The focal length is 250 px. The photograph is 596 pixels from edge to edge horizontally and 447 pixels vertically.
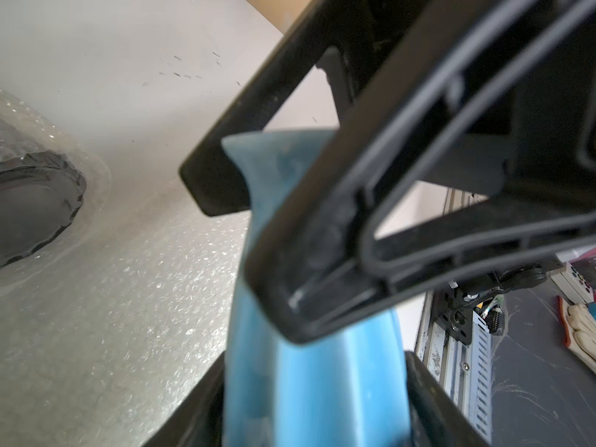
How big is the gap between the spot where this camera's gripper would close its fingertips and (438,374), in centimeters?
30.5

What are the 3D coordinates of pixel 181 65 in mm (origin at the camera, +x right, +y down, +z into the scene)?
(-171, -221, 387)

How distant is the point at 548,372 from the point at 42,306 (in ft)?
2.194

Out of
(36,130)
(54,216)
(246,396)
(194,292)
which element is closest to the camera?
(246,396)

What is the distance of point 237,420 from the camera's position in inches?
2.59

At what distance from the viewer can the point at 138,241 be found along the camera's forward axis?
9.84 inches

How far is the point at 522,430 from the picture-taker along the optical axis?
31.4 centimetres

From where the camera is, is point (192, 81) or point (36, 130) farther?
point (192, 81)

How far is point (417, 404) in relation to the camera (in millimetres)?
73

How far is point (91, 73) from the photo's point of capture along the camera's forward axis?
1.044 ft

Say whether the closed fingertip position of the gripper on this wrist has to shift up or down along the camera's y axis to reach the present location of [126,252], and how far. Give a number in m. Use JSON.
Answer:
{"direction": "up", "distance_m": 0.025}

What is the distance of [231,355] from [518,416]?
1.519ft

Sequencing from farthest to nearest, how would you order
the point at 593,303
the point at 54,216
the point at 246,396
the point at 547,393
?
the point at 593,303 > the point at 547,393 > the point at 54,216 > the point at 246,396

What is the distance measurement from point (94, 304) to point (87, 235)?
0.193 feet

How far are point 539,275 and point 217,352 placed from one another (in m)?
0.380

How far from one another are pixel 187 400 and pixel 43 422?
0.187 metres

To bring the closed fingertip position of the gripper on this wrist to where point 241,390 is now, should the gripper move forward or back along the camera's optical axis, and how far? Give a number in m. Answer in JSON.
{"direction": "back", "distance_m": 0.027}

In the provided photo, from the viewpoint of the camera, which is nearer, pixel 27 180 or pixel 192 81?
pixel 27 180

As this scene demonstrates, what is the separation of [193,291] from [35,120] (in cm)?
15.7

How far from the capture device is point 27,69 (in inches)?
11.45

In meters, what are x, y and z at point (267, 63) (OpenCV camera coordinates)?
(-0.009, -0.049, 0.082)

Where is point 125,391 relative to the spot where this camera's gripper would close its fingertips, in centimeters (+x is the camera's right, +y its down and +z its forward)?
(-13.6, 6.8, 10.3)

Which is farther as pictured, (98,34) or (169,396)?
(98,34)

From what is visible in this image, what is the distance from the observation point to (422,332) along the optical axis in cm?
33.0

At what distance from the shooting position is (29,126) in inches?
6.45

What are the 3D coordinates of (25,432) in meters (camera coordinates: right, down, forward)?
(-0.171, 0.124, 0.174)

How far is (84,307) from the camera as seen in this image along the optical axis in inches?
8.40
